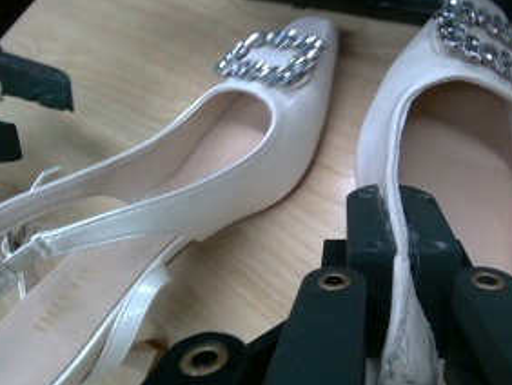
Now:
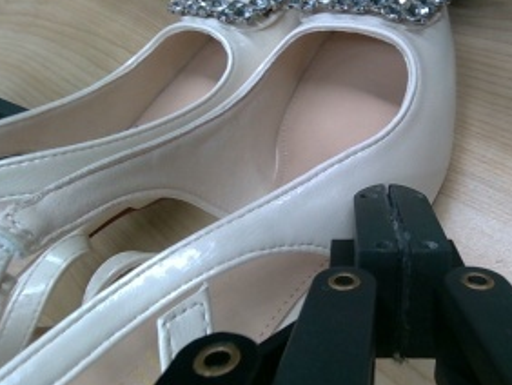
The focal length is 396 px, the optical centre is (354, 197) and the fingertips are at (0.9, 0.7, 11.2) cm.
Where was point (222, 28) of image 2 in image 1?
[264, 89]
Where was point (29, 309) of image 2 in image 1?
[129, 328]
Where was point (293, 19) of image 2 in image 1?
[321, 78]
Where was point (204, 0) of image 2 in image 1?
[246, 65]
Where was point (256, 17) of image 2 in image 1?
[294, 80]
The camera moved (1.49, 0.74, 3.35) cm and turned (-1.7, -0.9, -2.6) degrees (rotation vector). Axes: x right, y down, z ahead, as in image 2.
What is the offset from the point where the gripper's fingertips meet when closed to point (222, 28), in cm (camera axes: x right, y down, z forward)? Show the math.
Match in image 1: (264, 89)
Lens distortion: small
Corrected for the turn = (264, 89) rotated by (1.7, 0.9, 2.6) degrees = (275, 73)
Parallax in x = 275 - 222 = 53 px
Pixels from centre = 275 - 354 = -79 px
Depth = (focal length · move right - pixels from centre · move ahead) / parallax = (396 · 1.49 - (-79) · 3.35) / 53 = (590.04 - (-264.65)) / 53 = 854.69 / 53 = 16.1 cm
Right of the camera = (x - centre x) · depth / focal length = (222 - 354) · 16.1 / 396 = -5.4 cm
Down from the camera = (y - centre y) · depth / focal length = (28 - 197) · 16.1 / 396 = -6.9 cm
Offset = (right, down, depth) - fingertips = (-5.4, -6.9, 16.1) - (0.9, 0.7, 11.2) = (-6.3, -7.6, 4.9) cm
Is that point where the fingertips would close? no
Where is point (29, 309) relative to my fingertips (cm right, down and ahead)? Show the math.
Match in image 1: (129, 328)
Lens distortion: small
Corrected for the turn = (129, 328) rotated by (1.7, 0.9, 2.6) degrees = (134, 304)
Parallax in x = 134 - 29 = 105 px
Pixels from centre = 134 - 354 = -220 px
Depth = (focal length · move right - pixels from centre · move ahead) / parallax = (396 · 1.49 - (-220) · 3.35) / 105 = (590.04 - (-737)) / 105 = 1327.04 / 105 = 12.6 cm
Right of the camera = (x - centre x) · depth / focal length = (29 - 354) · 12.6 / 396 = -10.3 cm
Down from the camera = (y - centre y) · depth / focal length = (309 - 197) · 12.6 / 396 = 3.6 cm
Offset = (right, down, depth) - fingertips = (-10.3, 3.6, 12.6) - (0.9, 0.7, 11.2) = (-11.2, 2.9, 1.4) cm
Is that point where the fingertips would close? no
